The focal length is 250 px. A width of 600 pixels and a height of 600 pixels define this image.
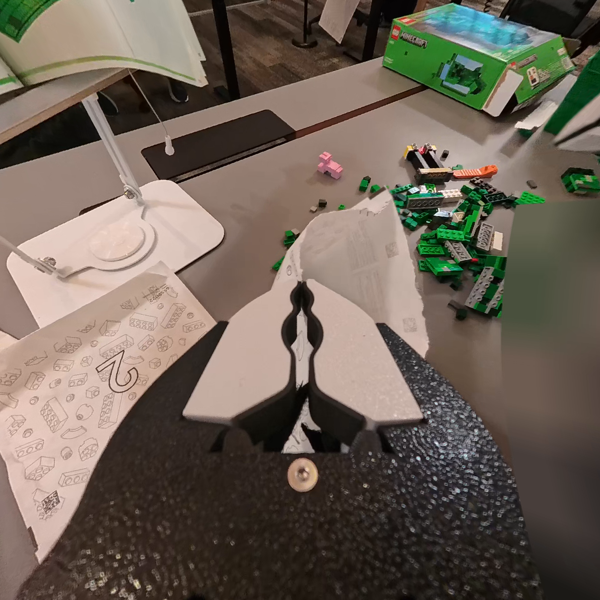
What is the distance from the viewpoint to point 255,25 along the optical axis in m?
2.624

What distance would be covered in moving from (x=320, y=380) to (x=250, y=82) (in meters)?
2.696

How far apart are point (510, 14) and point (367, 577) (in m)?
2.761

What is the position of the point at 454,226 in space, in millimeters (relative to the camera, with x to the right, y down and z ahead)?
(213, -101, 347)

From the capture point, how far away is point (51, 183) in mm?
378

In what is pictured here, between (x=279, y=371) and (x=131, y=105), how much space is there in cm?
253.8

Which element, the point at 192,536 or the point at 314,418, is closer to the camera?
the point at 192,536

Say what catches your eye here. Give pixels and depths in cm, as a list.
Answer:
- torn-open white paper bag [353, 259]: 14.7 cm
- open booklet [97, 35]: 17.2 cm
- green toy box [471, 55]: 47.4 cm

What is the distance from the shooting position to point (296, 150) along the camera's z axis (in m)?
0.435

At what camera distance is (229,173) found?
402 mm

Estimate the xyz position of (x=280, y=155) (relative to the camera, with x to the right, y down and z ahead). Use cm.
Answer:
(-3.3, -24.7, 42.8)

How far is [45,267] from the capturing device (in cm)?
27.4

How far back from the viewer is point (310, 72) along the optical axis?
2.162 meters

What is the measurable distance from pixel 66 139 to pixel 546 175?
1996mm

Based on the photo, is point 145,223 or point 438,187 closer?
point 145,223

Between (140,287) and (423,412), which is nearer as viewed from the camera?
(423,412)

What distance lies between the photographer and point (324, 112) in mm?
499

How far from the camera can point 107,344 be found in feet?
0.845
